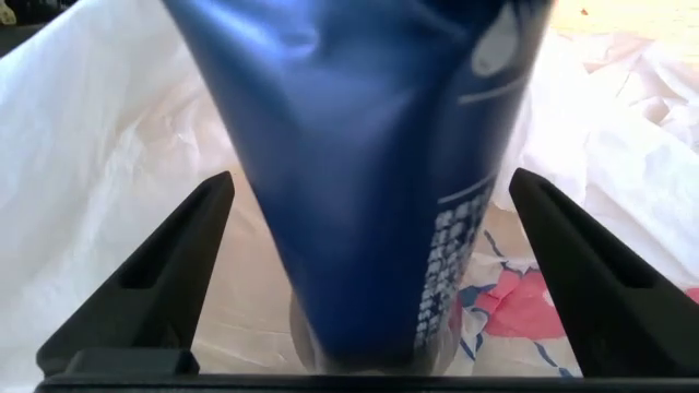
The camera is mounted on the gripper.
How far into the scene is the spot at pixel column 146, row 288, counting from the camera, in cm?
approx. 7.8cm
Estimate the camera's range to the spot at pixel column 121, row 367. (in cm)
approx. 5.8cm
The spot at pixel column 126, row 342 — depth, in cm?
approx. 6.2cm
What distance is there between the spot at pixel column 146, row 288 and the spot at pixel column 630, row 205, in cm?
approx. 18.0cm
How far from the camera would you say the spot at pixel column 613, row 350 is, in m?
approx. 0.075m
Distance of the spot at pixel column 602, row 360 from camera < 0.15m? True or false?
true
